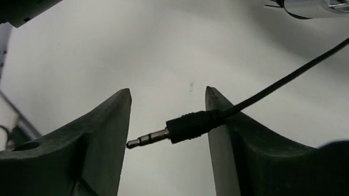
**Distance of the jack plug at (186, 129) from the gripper fingertips? Reply in plain English.**
The gap is 39 millimeters.

